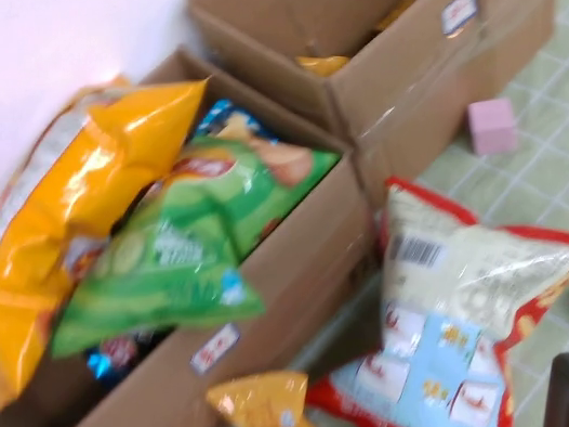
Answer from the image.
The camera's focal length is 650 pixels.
Could you tell me whether the pink foam cube at (491, 117) would fit into a gap 3 inches wide? True or false? True.
Let me check the distance from the chip bag at (467, 286) to the pink foam cube at (491, 117). Give it in inches. Leave out the unit. 10.4
Which is farther from the spot the photo was taken from, the chip bag at (467, 286) or the pink foam cube at (491, 117)? pink foam cube
